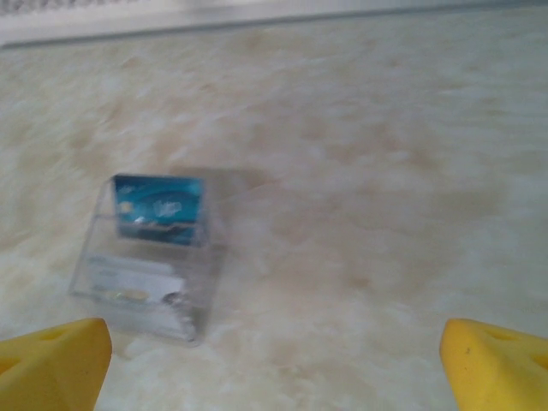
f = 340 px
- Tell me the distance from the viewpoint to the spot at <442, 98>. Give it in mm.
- It's 343 mm away.
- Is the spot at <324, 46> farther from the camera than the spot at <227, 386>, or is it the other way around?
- The spot at <324, 46> is further away.
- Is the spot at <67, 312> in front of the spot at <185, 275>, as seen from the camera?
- no
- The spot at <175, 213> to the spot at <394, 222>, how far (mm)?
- It's about 184 mm.
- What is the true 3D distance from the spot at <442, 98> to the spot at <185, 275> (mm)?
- I get 303 mm.
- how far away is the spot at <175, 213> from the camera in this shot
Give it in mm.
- Its depth is about 275 mm.
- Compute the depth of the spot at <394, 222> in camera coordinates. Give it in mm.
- Around 289 mm.
